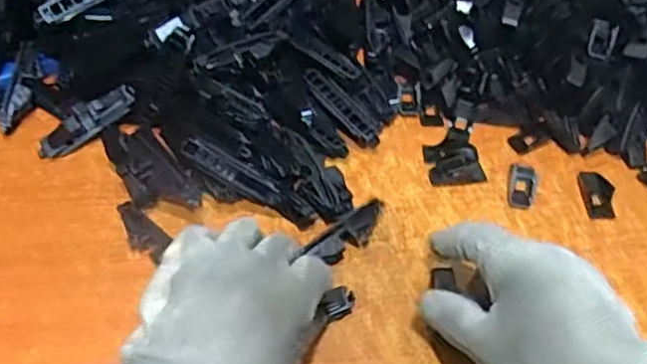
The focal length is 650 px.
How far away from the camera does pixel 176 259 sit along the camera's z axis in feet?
1.120

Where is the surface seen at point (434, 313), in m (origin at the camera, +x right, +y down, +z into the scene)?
(0.063, 0.076, 0.372)

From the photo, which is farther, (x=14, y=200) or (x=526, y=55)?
(x=526, y=55)

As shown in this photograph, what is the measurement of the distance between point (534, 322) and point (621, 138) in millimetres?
241

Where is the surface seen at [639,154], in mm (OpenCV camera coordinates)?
(243, -21, 506)

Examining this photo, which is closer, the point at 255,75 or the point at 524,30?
the point at 255,75

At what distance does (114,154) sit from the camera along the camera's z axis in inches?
18.02

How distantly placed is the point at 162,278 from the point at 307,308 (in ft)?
0.253

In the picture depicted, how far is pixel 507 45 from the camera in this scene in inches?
21.28

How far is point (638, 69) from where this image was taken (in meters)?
0.507

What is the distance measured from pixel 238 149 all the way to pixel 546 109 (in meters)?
0.247

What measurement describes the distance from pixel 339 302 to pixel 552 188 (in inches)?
7.62

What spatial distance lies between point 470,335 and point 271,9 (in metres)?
0.313

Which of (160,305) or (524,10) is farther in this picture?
(524,10)

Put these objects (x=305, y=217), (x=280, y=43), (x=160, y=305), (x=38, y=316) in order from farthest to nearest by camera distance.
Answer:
(x=280, y=43), (x=305, y=217), (x=38, y=316), (x=160, y=305)

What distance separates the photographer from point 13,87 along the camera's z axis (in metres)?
0.489

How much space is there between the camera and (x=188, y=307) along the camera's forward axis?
32.1cm

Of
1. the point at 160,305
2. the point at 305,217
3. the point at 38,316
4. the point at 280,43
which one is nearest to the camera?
the point at 160,305

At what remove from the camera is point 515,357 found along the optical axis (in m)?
0.329

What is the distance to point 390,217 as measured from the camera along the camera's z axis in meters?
0.461

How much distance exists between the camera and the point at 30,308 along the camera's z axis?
1.311ft

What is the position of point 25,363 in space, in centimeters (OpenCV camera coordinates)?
(-17.7, 10.8, 37.7)

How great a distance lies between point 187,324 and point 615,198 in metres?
0.329
